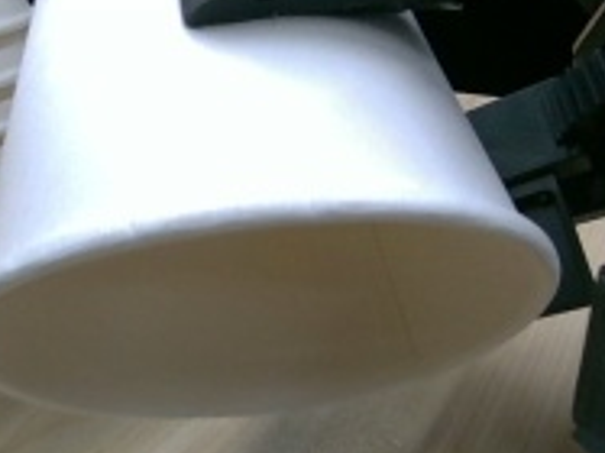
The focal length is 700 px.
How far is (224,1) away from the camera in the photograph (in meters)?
0.08

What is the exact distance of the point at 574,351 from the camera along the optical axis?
23.3 centimetres

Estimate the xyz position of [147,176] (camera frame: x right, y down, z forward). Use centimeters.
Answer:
(-1.7, -0.6, 7.7)

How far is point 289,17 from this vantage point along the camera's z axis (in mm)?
82

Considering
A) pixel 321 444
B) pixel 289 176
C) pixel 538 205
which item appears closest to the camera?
pixel 289 176

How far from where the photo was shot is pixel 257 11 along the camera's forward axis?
0.262 ft

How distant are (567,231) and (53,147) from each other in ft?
0.30

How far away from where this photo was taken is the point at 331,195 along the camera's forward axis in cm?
7.7

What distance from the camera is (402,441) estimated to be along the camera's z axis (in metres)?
0.19

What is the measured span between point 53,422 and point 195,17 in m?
0.15

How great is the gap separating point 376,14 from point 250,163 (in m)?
0.03

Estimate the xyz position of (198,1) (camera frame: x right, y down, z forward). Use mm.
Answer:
(-12, -25, 78)

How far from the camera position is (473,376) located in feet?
0.72

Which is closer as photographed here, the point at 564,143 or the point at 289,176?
the point at 289,176

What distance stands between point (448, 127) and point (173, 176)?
3.7 cm

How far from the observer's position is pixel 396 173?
75 mm

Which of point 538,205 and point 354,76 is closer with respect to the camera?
point 354,76

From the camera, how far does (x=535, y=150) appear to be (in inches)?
5.80

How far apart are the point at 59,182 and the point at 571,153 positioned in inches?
3.91

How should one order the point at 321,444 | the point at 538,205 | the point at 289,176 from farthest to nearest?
the point at 321,444, the point at 538,205, the point at 289,176

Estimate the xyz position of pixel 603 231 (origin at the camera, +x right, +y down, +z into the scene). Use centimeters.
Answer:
(11.7, 0.2, 30.3)

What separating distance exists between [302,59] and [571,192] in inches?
3.27
